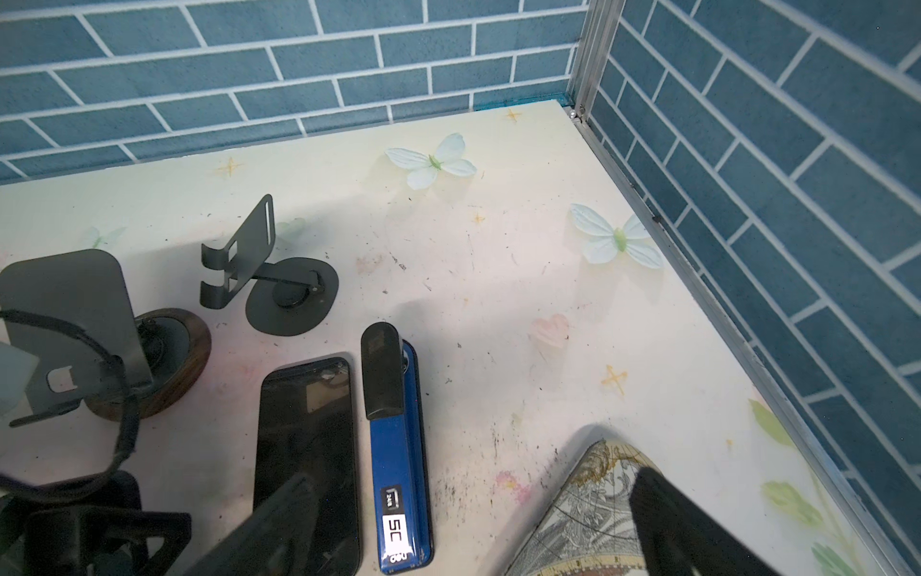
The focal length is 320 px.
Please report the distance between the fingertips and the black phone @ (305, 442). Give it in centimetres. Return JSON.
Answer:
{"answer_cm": 20.3}
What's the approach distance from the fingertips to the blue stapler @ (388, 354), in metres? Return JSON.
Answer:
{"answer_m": 0.130}
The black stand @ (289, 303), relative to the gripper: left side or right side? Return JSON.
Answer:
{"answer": "left"}
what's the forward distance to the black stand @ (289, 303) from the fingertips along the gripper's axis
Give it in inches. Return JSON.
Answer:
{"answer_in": 8.5}
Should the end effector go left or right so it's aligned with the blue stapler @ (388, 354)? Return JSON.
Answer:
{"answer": "left"}
